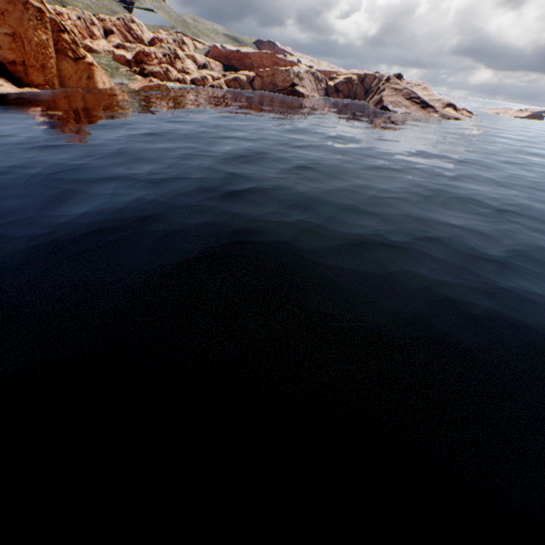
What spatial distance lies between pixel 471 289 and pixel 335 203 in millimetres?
11745

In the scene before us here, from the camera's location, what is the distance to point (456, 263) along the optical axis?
56.6 feet

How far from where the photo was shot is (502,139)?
6662 cm

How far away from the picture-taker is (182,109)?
51125mm

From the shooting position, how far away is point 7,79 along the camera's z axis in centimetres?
4769

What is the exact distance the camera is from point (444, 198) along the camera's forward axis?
26922 millimetres

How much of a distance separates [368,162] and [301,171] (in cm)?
1167

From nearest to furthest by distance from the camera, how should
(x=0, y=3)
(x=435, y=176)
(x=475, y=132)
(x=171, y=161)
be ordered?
(x=171, y=161) → (x=435, y=176) → (x=0, y=3) → (x=475, y=132)

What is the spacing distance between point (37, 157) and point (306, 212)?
953 inches

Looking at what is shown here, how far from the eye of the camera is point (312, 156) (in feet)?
112

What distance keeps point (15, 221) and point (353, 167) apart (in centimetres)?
3116

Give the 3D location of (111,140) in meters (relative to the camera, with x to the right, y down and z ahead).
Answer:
(-18.11, -14.86, 30.58)

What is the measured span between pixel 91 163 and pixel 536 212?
138ft

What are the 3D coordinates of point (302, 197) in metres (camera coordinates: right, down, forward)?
(2.57, -6.33, 23.16)

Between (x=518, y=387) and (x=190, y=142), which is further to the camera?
(x=190, y=142)

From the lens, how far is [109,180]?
21703mm

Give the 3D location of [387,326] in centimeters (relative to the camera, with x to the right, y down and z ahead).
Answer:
(520, 244, 1227)

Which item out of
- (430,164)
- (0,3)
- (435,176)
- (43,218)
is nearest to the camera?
(43,218)

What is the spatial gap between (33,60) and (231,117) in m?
37.7

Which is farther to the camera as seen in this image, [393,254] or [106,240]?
[393,254]

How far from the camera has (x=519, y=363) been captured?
11.4 meters

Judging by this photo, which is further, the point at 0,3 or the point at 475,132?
the point at 475,132

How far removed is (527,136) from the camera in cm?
7625
